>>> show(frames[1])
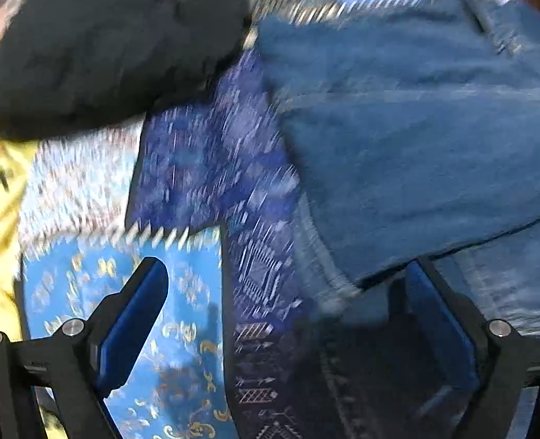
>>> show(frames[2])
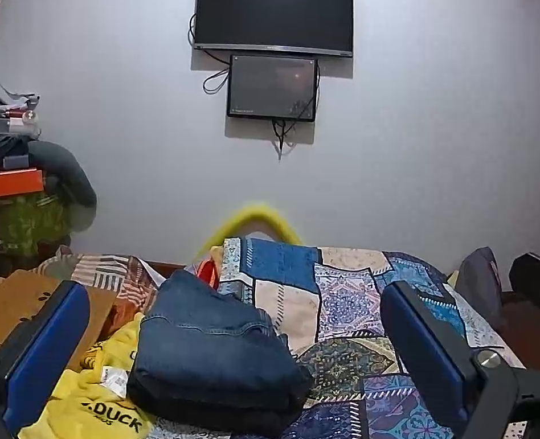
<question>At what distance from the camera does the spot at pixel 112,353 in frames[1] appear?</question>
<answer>Approximately 7.2 centimeters.</answer>
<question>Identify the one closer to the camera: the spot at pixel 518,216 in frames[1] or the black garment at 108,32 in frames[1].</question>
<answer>The spot at pixel 518,216 in frames[1].</answer>
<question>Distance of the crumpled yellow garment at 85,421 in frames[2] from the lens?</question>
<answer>Approximately 38.1 centimeters.</answer>
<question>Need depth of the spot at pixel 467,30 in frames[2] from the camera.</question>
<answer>Approximately 142.4 centimeters.</answer>
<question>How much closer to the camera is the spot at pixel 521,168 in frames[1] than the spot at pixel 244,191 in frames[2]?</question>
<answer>151.8 centimeters.</answer>
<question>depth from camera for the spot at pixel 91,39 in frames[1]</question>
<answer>Approximately 21.2 centimeters.</answer>
